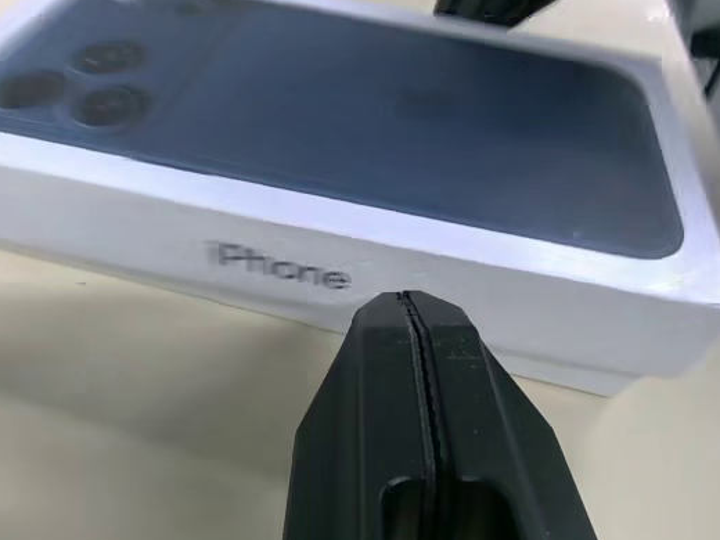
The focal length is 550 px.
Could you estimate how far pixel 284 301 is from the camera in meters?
0.115

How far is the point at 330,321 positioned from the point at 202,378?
3.0 centimetres

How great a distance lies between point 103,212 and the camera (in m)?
0.106

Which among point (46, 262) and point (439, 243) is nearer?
point (439, 243)

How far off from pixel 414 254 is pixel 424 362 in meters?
0.029

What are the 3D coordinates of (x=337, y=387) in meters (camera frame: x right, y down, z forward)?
(-0.003, 0.016, 0.073)

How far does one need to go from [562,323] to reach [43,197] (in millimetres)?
105

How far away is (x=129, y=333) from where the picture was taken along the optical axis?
0.122 m

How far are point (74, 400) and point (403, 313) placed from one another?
0.238 feet

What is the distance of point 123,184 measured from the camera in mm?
100

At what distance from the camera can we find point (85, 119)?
111 millimetres

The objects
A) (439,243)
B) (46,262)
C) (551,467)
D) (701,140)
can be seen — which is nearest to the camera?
(551,467)

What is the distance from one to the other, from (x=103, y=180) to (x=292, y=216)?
3.7 centimetres

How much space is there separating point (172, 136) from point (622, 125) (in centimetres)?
10.4

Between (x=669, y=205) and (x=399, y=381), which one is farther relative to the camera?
(x=669, y=205)

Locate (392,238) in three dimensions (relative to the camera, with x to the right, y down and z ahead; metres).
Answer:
(0.006, -0.006, 0.097)

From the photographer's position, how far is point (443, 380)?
0.221 feet

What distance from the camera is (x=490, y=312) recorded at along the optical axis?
0.348 ft

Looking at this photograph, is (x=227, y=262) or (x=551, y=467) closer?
(x=551, y=467)

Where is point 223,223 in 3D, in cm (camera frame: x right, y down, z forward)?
(-2.5, -0.9, 10.0)

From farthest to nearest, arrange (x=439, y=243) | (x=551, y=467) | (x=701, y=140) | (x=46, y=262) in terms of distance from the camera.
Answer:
(x=701, y=140) → (x=46, y=262) → (x=439, y=243) → (x=551, y=467)

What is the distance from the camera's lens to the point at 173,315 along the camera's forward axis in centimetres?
12.6

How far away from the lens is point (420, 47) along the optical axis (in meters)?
0.141
